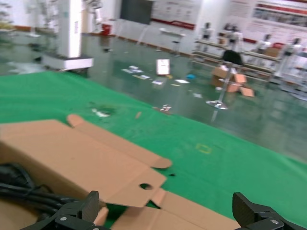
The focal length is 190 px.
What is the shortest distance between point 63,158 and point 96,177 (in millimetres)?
73

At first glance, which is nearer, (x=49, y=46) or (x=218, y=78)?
(x=218, y=78)

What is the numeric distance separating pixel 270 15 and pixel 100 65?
453.7 cm

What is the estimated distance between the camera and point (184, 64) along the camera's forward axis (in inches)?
214.90

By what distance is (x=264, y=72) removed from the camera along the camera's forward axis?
5.303 m

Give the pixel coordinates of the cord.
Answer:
(19, 189)

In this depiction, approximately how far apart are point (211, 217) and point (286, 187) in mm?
258

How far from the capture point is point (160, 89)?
3.422 meters

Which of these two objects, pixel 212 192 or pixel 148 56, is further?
pixel 148 56

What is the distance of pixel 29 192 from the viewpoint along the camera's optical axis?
267 mm

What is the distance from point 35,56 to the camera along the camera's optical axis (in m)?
3.631

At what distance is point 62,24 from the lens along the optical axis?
8.855ft

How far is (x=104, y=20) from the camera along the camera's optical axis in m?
6.532

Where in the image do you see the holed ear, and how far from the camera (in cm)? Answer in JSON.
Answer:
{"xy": [144, 186], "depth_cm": 33.5}

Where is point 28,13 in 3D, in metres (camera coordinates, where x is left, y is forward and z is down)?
(3.292, 4.856, -2.686)

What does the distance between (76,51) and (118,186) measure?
312.9 cm

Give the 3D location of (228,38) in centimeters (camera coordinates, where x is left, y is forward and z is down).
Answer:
(-215.0, 538.4, -224.5)

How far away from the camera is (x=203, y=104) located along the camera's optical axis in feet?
10.621

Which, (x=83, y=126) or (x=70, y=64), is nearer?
(x=83, y=126)
